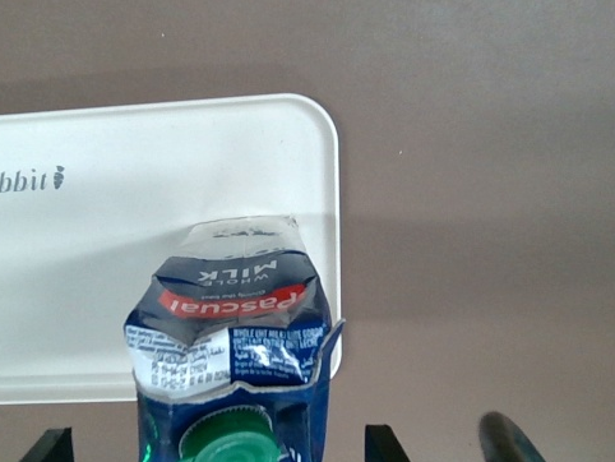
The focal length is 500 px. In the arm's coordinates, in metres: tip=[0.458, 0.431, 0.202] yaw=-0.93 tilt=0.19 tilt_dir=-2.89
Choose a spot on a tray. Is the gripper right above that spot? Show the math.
Tray: at (58, 266)
Going straight down, the gripper lands at: (224, 411)
Error right in the image ~ -0.142 m
Error up in the image ~ -0.005 m (as if seen from straight overhead; perspective puts the point's pixel above the landing spot)
Image right, in the arm's axes = (cos(yaw), sin(yaw)) = (cos(-0.93), sin(-0.93)) = (0.598, -0.802)
Image up, in the arm's axes = (-sin(yaw), cos(yaw)) = (0.802, 0.598)
Move = error right * image right + error up * image up = -0.142 * (0.598, -0.802) + (-0.005) * (0.802, 0.598) = (-0.089, 0.111) m
New position = tip + move = (0.458, 0.431) + (-0.089, 0.111) = (0.369, 0.542) m
Distance to move = sqrt((-0.089)**2 + 0.111**2) = 0.142 m
Lined up (within 0.02 m)? 0.142 >= 0.02, so no
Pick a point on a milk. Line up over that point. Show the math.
Milk: at (230, 328)
Going straight down, the gripper lands at: (224, 411)
Error right in the image ~ 0.001 m
Error up in the image ~ 0.024 m
Image right, in the arm's axes = (cos(yaw), sin(yaw)) = (cos(-0.93), sin(-0.93)) = (0.598, -0.802)
Image up, in the arm's axes = (-sin(yaw), cos(yaw)) = (0.802, 0.598)
Move = error right * image right + error up * image up = 0.001 * (0.598, -0.802) + 0.024 * (0.802, 0.598) = (0.020, 0.014) m
New position = tip + move = (0.458, 0.431) + (0.020, 0.014) = (0.478, 0.445) m
Distance to move = sqrt(0.020**2 + 0.014**2) = 0.024 m
Lined up to begin with (within 0.02 m)? 0.024 >= 0.02, so no
